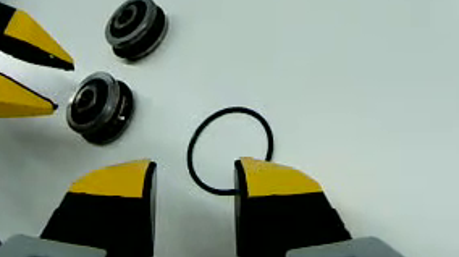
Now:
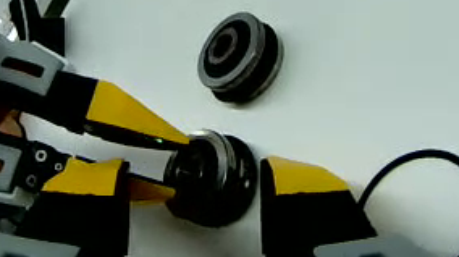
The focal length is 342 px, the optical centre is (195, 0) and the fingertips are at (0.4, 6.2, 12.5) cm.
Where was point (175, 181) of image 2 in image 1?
[75, 105]
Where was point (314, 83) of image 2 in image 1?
[189, 55]
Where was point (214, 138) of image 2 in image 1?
[109, 80]
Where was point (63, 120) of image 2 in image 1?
out of view
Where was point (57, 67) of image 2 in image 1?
out of view
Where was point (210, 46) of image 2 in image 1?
[117, 15]
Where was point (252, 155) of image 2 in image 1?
[133, 99]
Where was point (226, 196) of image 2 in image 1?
[107, 123]
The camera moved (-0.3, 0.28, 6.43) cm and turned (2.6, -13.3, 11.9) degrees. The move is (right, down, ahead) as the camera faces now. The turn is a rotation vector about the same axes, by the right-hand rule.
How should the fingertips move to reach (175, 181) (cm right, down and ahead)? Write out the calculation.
Match in image 1: (75, 105)
Lens distortion: too large to triangulate
Estimated depth ≈ 13.3 cm
Right of the camera ≈ -0.9 cm
Down from the camera ≈ 7.8 cm
From the fingertips = (right, down, depth) - fingertips = (-0.9, 7.8, 13.3) - (0.4, 6.2, 12.5) = (-1.3, 1.6, 0.8) cm
Would the fingertips close on that exact spot? maybe
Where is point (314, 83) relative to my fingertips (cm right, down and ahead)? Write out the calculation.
Match in image 1: (189, 55)
Lens distortion: too large to triangulate
Estimated depth ≈ 13.4 cm
Right of the camera ≈ 5.0 cm
Down from the camera ≈ 3.5 cm
From the fingertips = (right, down, depth) - fingertips = (5.0, 3.5, 13.4) - (0.4, 6.2, 12.5) = (4.6, -2.7, 0.9) cm
Would the fingertips close on that exact spot? no
